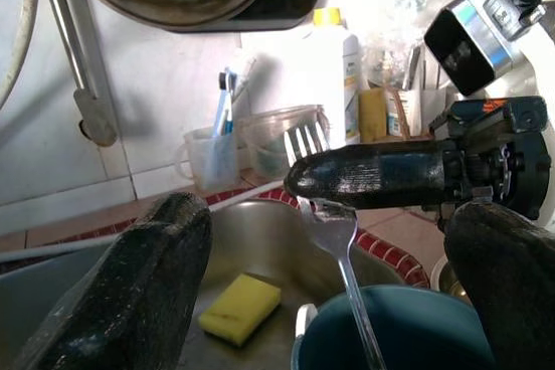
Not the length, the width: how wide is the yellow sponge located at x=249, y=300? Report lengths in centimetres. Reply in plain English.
It's about 9.3cm across.
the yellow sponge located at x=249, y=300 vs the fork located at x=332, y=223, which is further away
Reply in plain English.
The yellow sponge, I'd say.
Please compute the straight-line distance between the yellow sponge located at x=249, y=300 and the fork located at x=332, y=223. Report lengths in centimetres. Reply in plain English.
I get 38.3cm.
